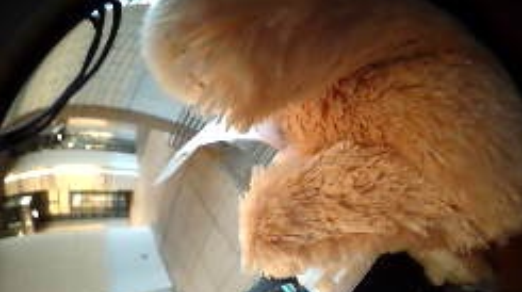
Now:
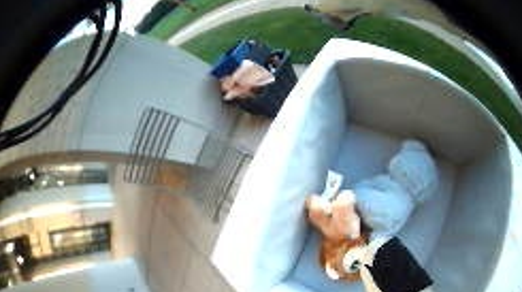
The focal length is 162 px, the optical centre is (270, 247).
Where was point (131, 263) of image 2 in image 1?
[147, 231]
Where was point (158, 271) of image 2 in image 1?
[175, 241]
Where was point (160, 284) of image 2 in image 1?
[174, 254]
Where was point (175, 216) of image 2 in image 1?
[201, 190]
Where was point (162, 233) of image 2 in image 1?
[186, 205]
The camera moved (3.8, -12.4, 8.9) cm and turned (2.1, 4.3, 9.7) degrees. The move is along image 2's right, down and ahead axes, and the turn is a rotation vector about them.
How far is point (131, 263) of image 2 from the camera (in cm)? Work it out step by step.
Match in image 1: (147, 231)
Lens distortion: too large to triangulate
Depth by eye: about 327.9 cm
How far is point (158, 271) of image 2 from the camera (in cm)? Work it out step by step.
Match in image 1: (175, 241)
Lens distortion: too large to triangulate
Depth by eye: about 256.6 cm
